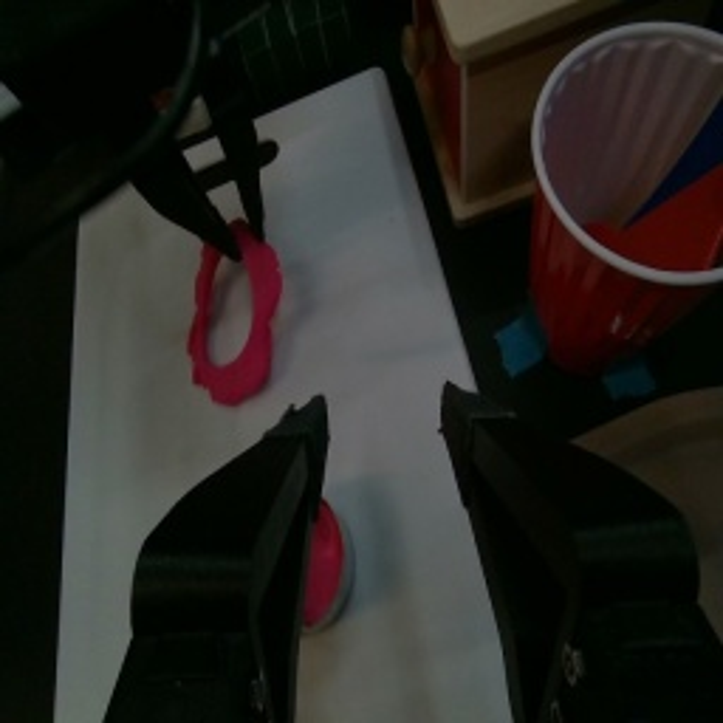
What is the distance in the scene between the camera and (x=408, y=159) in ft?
1.067

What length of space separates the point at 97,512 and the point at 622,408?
12.66 inches

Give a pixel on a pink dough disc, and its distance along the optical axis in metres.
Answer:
(329, 566), 0.227 metres

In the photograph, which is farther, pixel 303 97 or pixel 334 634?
pixel 303 97

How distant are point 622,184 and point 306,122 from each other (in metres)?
0.234

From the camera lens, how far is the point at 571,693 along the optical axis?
7.5cm

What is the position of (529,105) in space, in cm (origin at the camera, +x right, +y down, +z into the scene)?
(9.7, -10.9, 24.8)

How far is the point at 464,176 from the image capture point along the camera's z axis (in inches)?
10.98

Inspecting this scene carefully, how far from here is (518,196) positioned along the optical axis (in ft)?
0.954

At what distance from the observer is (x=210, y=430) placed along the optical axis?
0.286 m

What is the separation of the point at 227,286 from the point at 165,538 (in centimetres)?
26.1

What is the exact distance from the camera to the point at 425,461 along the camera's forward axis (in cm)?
25.2

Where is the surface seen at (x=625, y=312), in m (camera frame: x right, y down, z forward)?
(0.109, -0.016, 0.179)

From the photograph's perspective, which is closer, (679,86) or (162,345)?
(679,86)

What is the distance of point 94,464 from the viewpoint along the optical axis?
29.5 cm

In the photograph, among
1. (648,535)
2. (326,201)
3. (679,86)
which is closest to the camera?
(648,535)

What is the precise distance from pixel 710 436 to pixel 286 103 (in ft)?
1.131

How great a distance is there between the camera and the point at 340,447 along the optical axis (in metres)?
0.265
